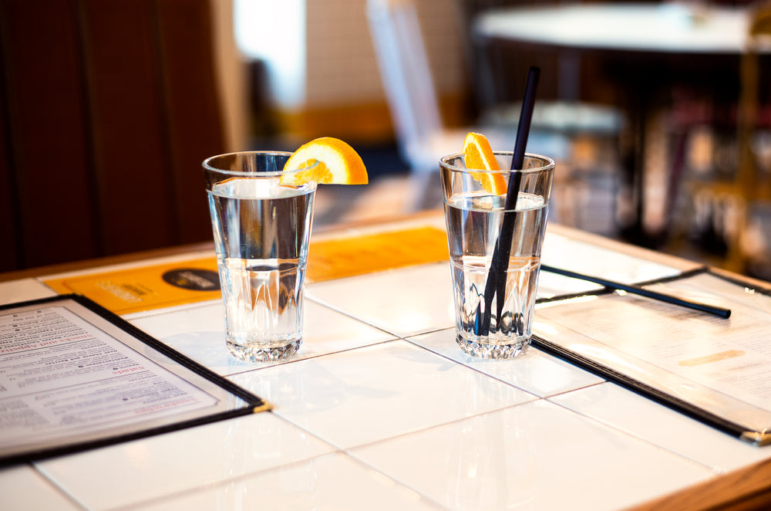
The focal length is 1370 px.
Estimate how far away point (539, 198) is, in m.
0.916
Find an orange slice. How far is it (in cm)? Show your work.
Location: (328, 165)
Edge pixels: (285, 164), (363, 164)
Apparent size = 363 - 285 = 78 px
Physical size ≈ 5.2 cm
Distance from the camera = focal length * physical size / apparent size = 1370 * 5.2 / 78 = 91.3 cm
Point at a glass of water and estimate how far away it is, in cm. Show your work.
Location: (260, 252)
Edge pixels: (250, 151), (269, 360)
Apparent size = sqrt((269 - 250)^2 + (360 - 151)^2) = 210 px
Physical size ≈ 13.9 cm
Distance from the camera = focal length * physical size / apparent size = 1370 * 13.9 / 210 = 90.7 cm
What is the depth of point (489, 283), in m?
0.917
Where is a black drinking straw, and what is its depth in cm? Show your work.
Location: (509, 212)
Edge pixels: (486, 333), (534, 66)
Apparent size = sqrt((534 - 486)^2 + (333 - 66)^2) = 271 px
Physical size ≈ 18.0 cm
Distance from the camera = focal length * physical size / apparent size = 1370 * 18.0 / 271 = 91.0 cm
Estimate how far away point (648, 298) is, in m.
1.050
